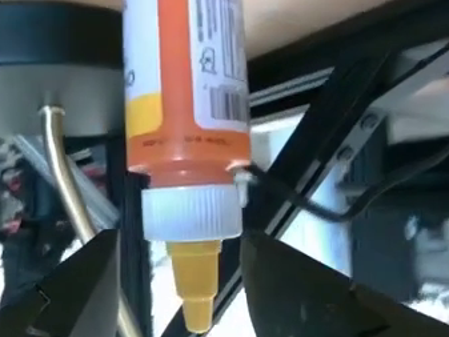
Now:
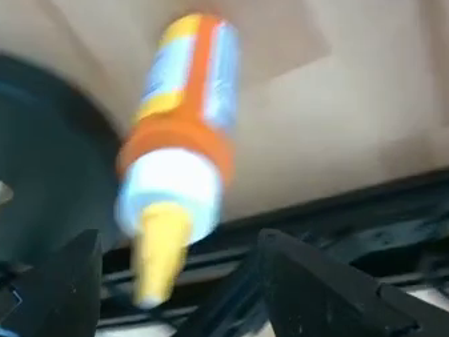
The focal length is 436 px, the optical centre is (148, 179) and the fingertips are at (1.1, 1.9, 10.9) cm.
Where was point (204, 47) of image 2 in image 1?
out of view
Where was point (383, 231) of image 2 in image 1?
out of view
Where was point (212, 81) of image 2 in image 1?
[193, 51]
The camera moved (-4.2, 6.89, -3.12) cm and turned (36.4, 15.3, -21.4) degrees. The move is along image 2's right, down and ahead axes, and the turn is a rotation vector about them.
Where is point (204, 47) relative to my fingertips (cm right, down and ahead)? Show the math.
Same point in image 1: out of view, so can't triangulate
Estimated depth ≈ 15.8 cm
Right of the camera = (x - centre x) × depth / focal length = (204 - 148) × 15.8 / 436 = 2.0 cm
Down from the camera = (y - centre y) × depth / focal length = (47 - 179) × 15.8 / 436 = -4.8 cm
Offset = (right, down, depth) - fingertips = (2.0, -4.8, 15.8) - (1.1, 1.9, 10.9) = (0.9, -6.7, 4.9) cm
If I closed now, would that point be between the fingertips? no
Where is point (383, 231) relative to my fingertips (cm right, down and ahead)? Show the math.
Same point in image 1: out of view, so can't triangulate
Estimated depth ≈ 21.5 cm
Right of the camera = (x - centre x) × depth / focal length = (383 - 148) × 21.5 / 436 = 11.6 cm
Down from the camera = (y - centre y) × depth / focal length = (231 - 179) × 21.5 / 436 = 2.6 cm
Offset = (right, down, depth) - fingertips = (11.6, 2.6, 21.5) - (1.1, 1.9, 10.9) = (10.5, 0.7, 10.6) cm
If I closed now, would that point be between the fingertips? no
